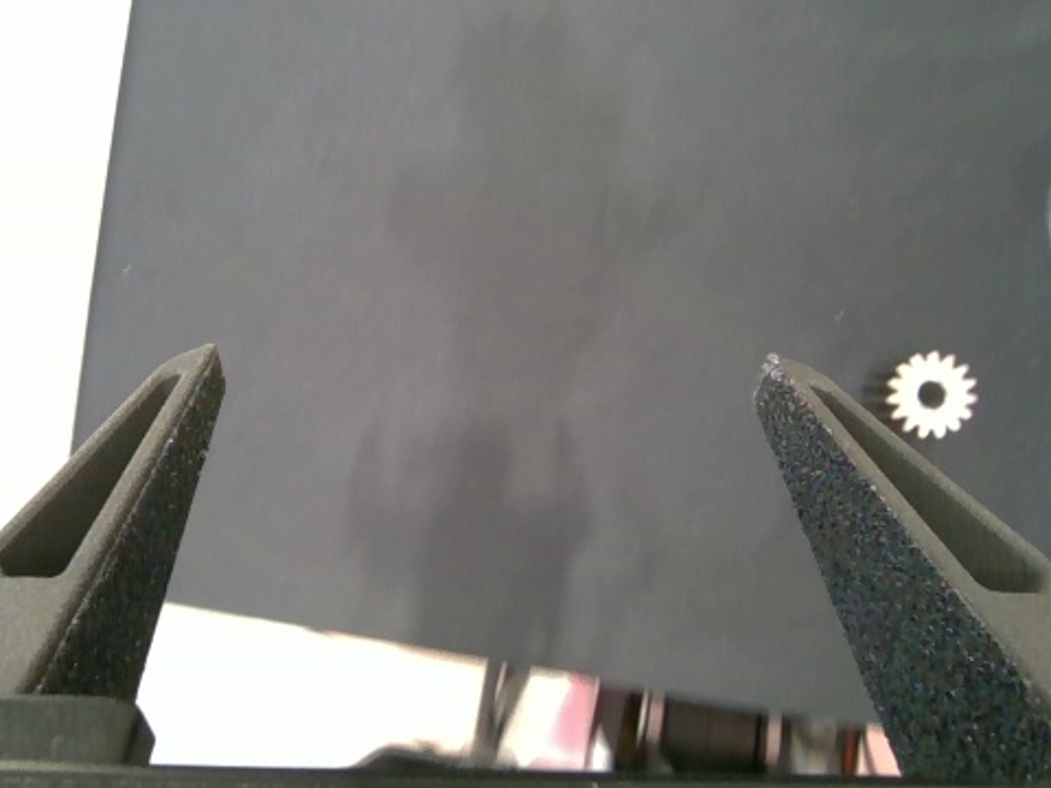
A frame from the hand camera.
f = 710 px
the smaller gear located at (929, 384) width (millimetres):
42
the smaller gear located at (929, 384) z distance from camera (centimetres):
35.7
